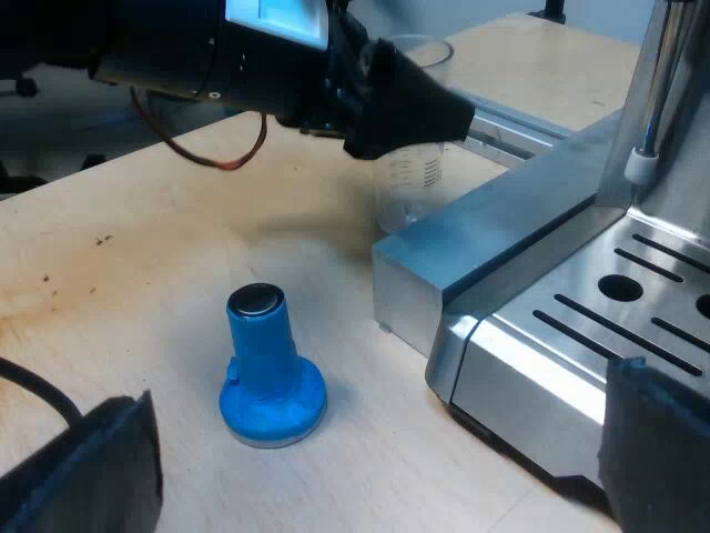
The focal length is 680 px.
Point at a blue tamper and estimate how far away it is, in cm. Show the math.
Position in the image: (270, 372)
Edge pixels: (272, 284), (272, 446)
Size in the image = 446 - 284 = 162 px
Real size ≈ 7.5 cm
Distance = focal length × real size / size in the image = 680 × 7.5 / 162 = 31.5 cm
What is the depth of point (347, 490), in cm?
29.3
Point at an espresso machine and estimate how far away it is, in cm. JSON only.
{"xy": [520, 267], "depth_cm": 32.5}
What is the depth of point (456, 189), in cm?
48.1
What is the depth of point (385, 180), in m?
0.407
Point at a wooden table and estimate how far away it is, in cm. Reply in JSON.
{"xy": [133, 289], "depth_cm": 40.7}
